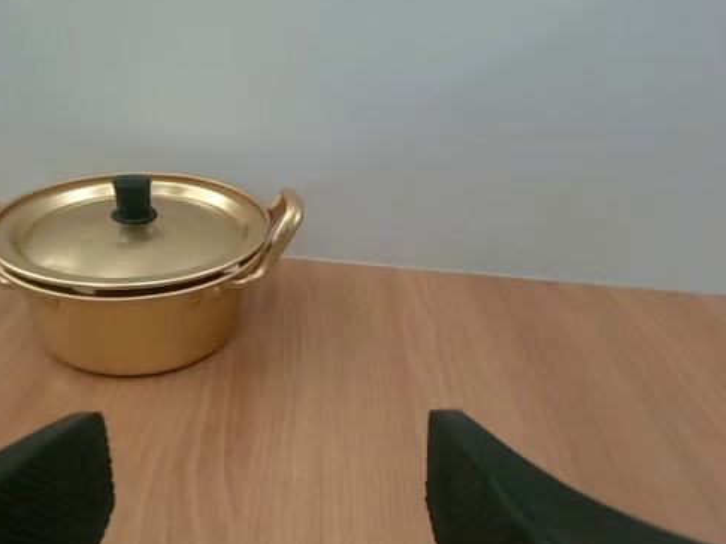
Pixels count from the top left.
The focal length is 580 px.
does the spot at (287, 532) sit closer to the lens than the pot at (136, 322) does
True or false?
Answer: True
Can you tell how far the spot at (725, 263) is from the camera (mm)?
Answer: 519 mm
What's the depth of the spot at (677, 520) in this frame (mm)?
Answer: 295 mm
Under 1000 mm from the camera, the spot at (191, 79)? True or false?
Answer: True
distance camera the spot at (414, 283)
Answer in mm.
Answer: 482 mm
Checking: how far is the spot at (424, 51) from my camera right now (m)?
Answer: 0.424 m
